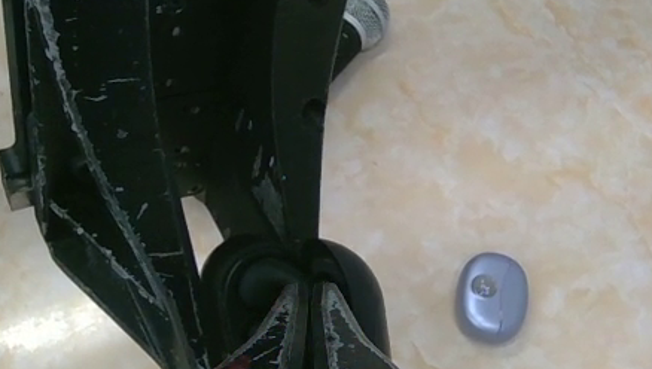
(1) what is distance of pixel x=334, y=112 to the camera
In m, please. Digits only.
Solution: 0.533
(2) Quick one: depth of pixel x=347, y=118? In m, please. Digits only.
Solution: 0.530
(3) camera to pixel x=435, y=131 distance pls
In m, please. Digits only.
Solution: 0.529
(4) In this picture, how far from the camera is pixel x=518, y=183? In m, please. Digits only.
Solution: 0.507
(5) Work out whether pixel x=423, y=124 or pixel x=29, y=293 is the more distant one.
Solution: pixel x=423, y=124
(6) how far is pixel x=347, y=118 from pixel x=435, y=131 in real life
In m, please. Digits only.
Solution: 0.073
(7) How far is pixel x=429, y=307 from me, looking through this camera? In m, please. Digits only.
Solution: 0.450
